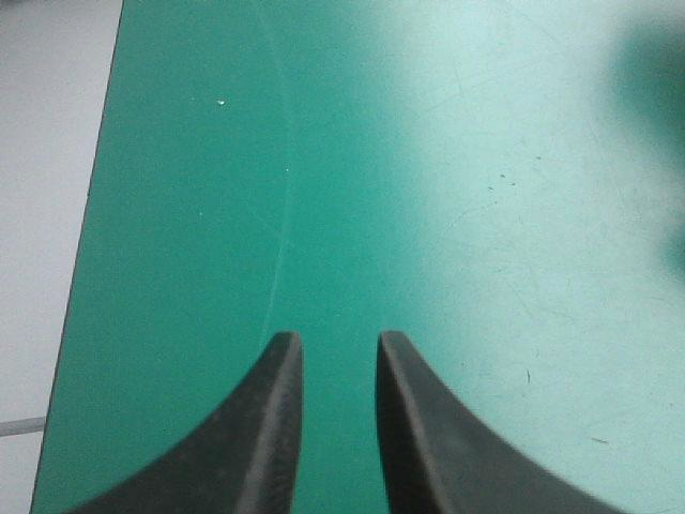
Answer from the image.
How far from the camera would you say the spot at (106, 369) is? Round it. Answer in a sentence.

The spot at (106, 369) is at a depth of 41 cm.

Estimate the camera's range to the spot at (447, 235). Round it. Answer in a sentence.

From the viewpoint of this photo, the spot at (447, 235) is 39 cm away.

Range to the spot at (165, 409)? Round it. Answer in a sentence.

From the lens, the spot at (165, 409) is about 38 cm away.

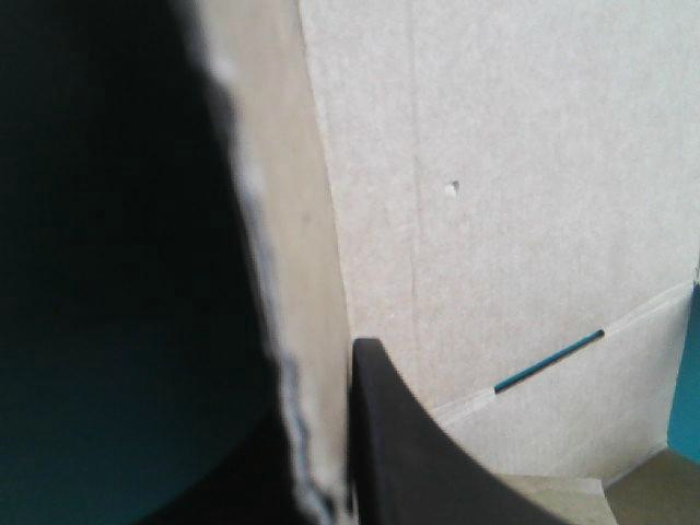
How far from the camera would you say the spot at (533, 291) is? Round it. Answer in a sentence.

The spot at (533, 291) is at a depth of 20 cm.

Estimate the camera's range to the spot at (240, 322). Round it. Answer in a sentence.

From the viewpoint of this photo, the spot at (240, 322) is 15 cm away.

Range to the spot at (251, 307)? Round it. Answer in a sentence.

From the lens, the spot at (251, 307) is about 15 cm away.

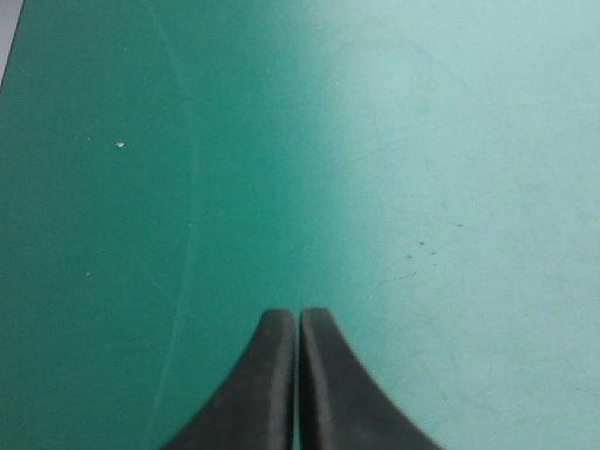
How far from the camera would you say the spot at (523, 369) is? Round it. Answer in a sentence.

The spot at (523, 369) is at a depth of 36 cm.

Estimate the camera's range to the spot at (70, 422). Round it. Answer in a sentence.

From the viewpoint of this photo, the spot at (70, 422) is 39 cm away.

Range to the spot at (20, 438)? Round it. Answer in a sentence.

From the lens, the spot at (20, 438) is about 39 cm away.

